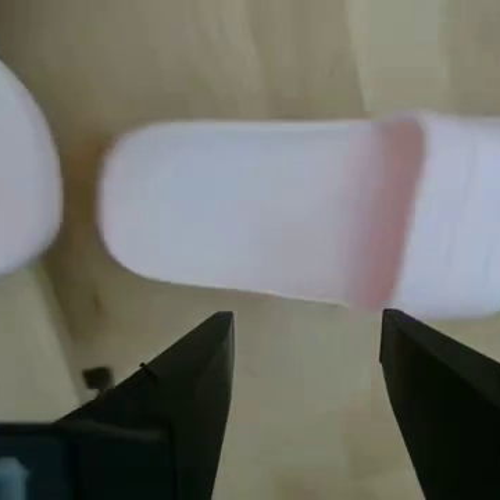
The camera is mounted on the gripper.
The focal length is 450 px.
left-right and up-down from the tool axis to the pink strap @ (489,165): Right 9.0 centimeters, then up 2.2 centimeters.
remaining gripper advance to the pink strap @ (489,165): 10.2 centimeters.
